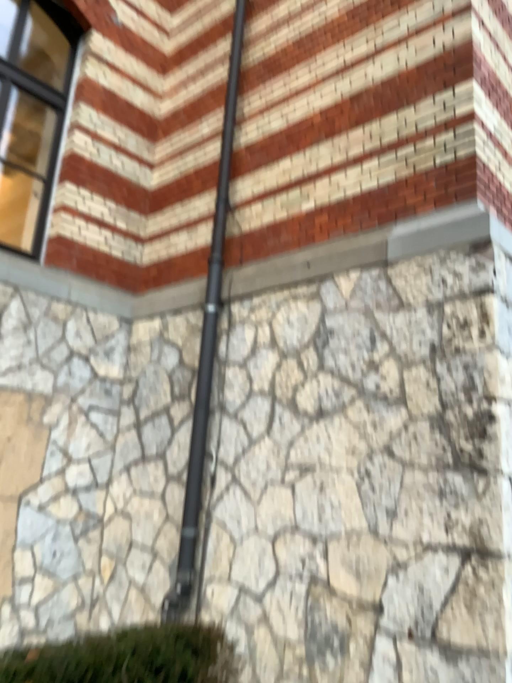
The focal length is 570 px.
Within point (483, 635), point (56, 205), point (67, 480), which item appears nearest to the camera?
point (483, 635)

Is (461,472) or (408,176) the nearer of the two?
(461,472)

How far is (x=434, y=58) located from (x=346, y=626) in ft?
11.3

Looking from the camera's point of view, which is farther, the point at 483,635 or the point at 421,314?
the point at 421,314

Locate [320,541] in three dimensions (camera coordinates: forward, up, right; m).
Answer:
(3.31, -1.20, 0.38)

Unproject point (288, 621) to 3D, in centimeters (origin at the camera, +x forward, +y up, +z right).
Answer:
(329, -165, 19)

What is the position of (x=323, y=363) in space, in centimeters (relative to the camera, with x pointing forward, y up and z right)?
(361, -18, 43)

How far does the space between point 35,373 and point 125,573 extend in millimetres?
1675

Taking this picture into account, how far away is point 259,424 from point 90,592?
6.24 feet

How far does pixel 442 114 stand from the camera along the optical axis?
3.57 metres

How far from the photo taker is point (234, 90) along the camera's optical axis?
15.9 feet

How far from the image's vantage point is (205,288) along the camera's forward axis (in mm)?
4586

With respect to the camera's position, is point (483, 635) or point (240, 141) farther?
point (240, 141)

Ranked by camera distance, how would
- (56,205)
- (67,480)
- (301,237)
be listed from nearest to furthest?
1. (301,237)
2. (67,480)
3. (56,205)

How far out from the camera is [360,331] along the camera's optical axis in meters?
3.47

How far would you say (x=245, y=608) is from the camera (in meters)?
3.52

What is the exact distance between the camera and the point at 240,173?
4.70 m

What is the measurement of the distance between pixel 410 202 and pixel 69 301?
2.82 metres

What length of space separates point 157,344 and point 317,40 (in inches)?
108

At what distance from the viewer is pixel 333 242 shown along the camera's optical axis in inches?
151

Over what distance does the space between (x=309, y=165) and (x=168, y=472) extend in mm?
2560

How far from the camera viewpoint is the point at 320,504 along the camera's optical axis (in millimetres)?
3369

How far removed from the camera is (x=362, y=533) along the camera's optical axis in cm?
312
